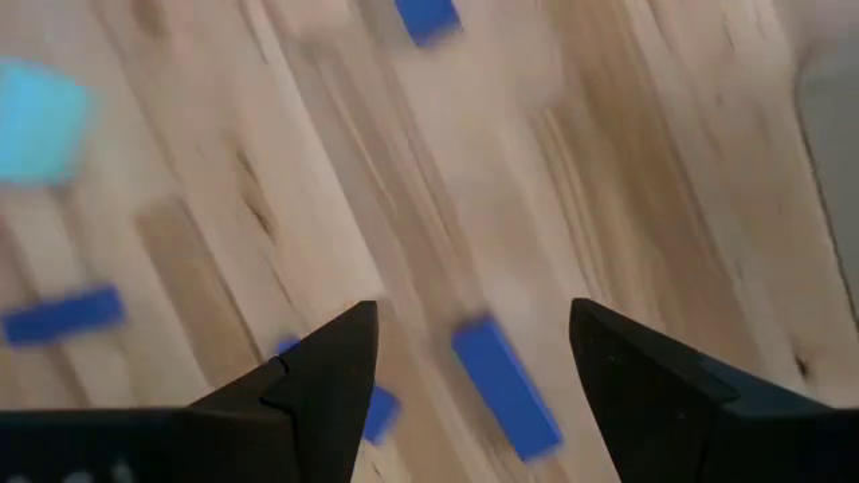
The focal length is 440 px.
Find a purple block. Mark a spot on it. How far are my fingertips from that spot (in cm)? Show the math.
Where the fingertips would meet: pixel (480, 317), depth ~ 10.9 cm
Purple block: pixel (506, 389), depth ~ 22.9 cm
Ahead = object depth - fingertip depth = 22.9 - 10.9 = 12.0 cm
Right of the fingertips ~ 2.6 cm
Down from the fingertips ~ 5.9 cm
Total distance = sqrt(ahead**2 + right**2 + down**2) = sqrt(12.0**2 + 2.6**2 + 5.9**2) = 13.6 cm
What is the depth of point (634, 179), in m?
0.213
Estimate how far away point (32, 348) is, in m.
0.288
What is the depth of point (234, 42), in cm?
24.0
